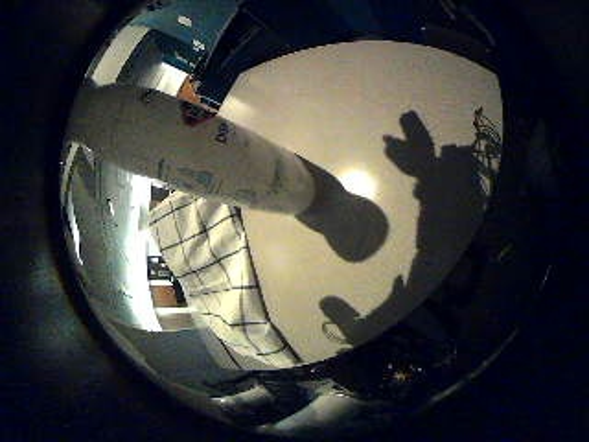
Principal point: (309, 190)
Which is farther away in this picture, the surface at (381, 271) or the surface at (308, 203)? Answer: the surface at (308, 203)
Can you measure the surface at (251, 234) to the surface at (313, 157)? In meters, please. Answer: ~0.142 m
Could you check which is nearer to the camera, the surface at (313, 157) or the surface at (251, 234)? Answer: the surface at (313, 157)
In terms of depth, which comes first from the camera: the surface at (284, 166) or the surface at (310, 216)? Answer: the surface at (284, 166)
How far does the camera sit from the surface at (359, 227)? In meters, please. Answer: ~0.106 m
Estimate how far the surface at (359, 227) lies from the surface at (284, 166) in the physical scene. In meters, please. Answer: ~0.076 m
